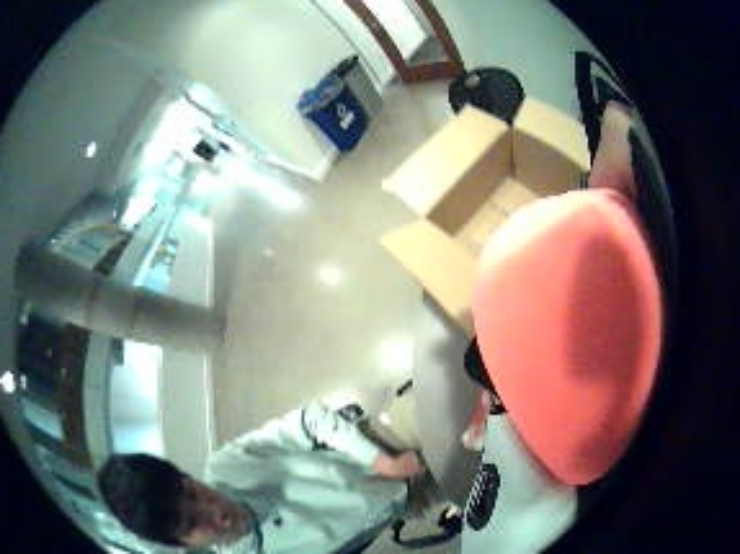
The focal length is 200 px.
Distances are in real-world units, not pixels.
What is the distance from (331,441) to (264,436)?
188 millimetres

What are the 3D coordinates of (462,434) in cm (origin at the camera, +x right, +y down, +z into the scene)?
(19.4, 30.5, 31.4)

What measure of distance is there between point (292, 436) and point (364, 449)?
201 millimetres

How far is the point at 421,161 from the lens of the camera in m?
0.34

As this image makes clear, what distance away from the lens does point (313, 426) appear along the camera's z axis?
45.9cm

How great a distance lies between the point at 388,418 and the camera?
0.56 metres

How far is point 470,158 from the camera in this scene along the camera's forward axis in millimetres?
304

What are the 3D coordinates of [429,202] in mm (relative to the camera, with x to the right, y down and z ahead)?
(101, -123, 319)

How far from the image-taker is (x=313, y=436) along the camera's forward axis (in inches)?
17.65

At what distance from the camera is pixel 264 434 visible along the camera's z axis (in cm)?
41.1

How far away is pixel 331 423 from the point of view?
18.51 inches

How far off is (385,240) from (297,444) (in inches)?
22.53

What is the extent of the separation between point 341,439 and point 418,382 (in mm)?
293

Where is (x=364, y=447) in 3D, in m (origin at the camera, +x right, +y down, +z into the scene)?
(0.005, 0.471, 0.449)

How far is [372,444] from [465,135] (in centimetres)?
77.5

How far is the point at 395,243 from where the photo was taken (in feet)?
0.99

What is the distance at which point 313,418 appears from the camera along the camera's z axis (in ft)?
1.54
